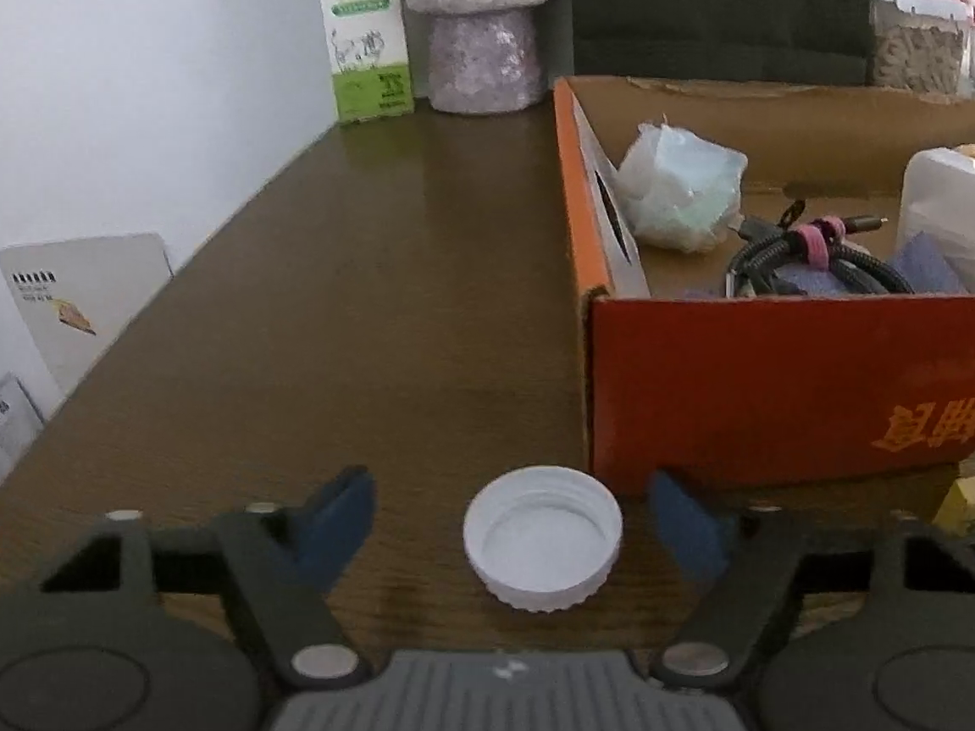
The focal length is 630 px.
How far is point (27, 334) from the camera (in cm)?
93.5
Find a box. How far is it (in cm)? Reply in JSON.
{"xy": [736, 394], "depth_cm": 15.2}
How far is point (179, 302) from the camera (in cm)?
30.6
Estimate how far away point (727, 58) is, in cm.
46.9
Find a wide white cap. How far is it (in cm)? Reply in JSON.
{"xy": [543, 531], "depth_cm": 15.8}
